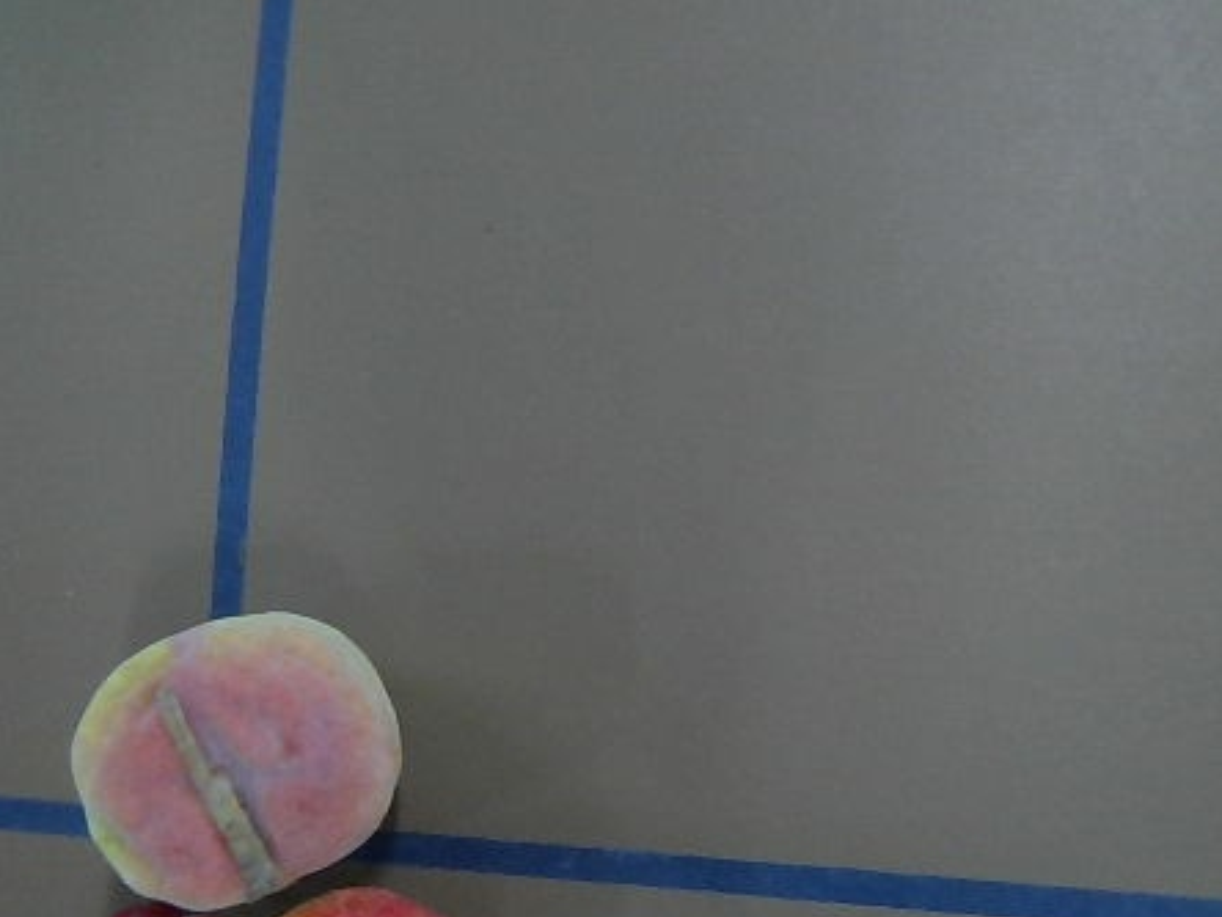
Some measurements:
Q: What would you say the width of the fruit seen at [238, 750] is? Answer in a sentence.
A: The real width of the fruit seen at [238, 750] is roughly 7.9 cm.
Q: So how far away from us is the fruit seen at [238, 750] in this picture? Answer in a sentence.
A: Relative to the camera, the fruit seen at [238, 750] sits at a depth of 31.5 cm.
